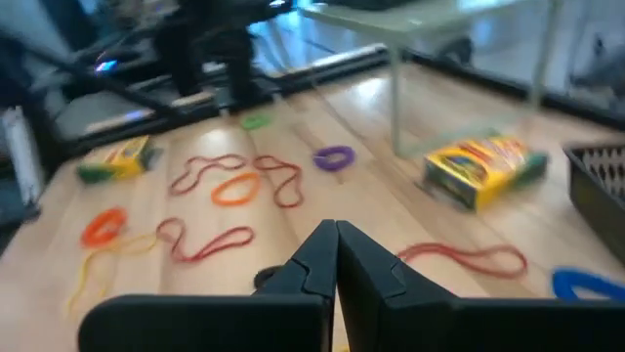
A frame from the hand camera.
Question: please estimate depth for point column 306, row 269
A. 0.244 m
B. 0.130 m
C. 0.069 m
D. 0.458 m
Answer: C

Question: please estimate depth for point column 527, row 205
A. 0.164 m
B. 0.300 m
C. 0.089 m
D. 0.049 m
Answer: B

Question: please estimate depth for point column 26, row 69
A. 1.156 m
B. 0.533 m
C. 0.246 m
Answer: B

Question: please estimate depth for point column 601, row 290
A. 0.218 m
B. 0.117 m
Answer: A

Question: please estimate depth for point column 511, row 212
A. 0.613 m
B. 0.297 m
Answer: B

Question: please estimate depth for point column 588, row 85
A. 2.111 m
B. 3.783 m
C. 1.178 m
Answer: A

